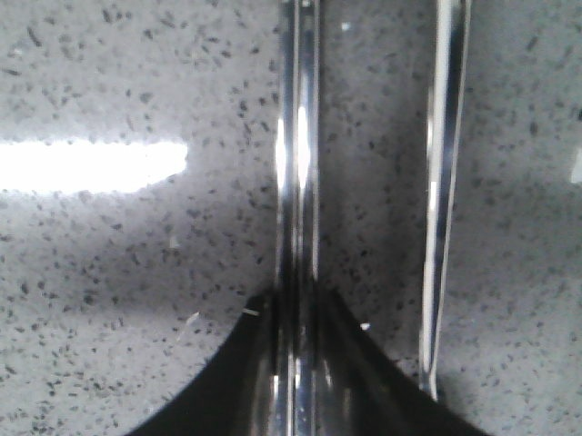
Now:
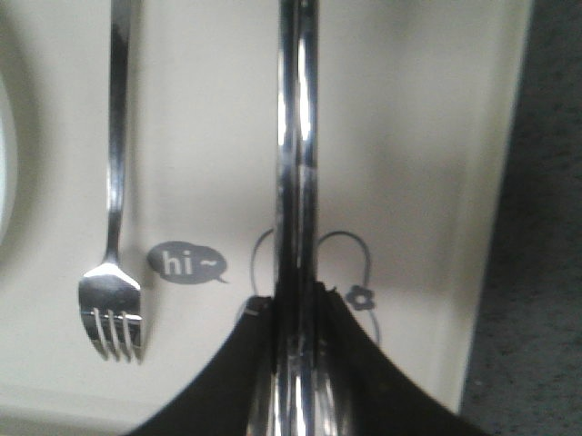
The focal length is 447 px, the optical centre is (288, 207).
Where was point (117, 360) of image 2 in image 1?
out of view
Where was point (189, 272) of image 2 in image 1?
out of view
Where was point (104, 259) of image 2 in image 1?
out of view
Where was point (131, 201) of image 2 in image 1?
out of view
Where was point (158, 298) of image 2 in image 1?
out of view
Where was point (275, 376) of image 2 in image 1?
moved
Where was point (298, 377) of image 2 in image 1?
moved
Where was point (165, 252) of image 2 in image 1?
out of view
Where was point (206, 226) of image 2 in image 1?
out of view
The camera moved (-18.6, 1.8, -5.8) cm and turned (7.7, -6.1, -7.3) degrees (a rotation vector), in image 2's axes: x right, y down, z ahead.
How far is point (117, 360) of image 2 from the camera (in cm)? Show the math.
Match in image 1: out of view, so can't triangulate
Estimated depth ≈ 19.3 cm
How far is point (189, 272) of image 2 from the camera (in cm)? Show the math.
Match in image 1: out of view, so can't triangulate
Estimated depth ≈ 18.4 cm
